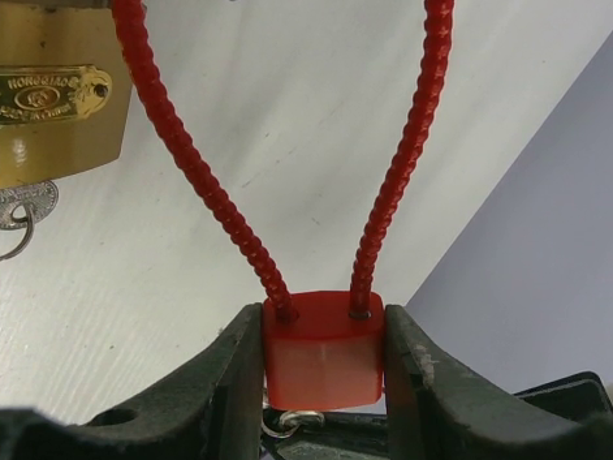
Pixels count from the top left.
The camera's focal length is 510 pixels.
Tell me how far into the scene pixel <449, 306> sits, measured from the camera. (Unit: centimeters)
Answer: 69.7 centimeters
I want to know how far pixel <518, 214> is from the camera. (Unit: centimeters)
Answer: 65.1 centimeters
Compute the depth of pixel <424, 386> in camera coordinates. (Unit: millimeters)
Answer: 84 millimeters
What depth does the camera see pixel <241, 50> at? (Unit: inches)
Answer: 6.9 inches
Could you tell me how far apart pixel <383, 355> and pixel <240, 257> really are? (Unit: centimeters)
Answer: 14.5 centimeters
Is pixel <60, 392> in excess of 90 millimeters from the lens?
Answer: yes
